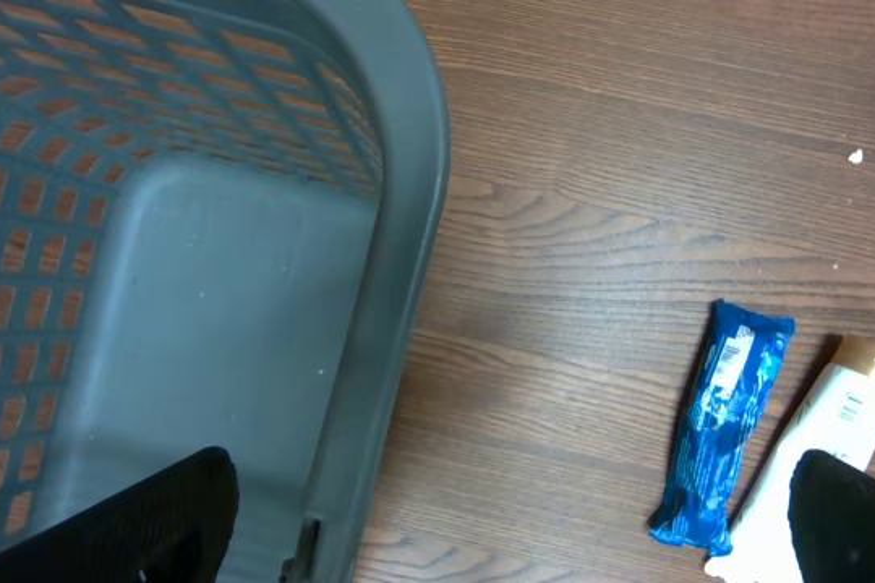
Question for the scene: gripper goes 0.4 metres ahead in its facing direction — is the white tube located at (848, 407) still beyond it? No.
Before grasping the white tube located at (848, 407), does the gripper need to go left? No.
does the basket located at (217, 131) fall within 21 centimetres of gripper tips No.
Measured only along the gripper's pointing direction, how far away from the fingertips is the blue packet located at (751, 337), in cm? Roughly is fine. 26 centimetres.
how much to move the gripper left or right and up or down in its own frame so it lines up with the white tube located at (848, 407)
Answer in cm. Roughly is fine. Right 24 centimetres, down 16 centimetres.
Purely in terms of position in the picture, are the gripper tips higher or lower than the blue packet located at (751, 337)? Lower.
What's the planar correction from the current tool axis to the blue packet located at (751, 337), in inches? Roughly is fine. Right 7 inches, down 5 inches.
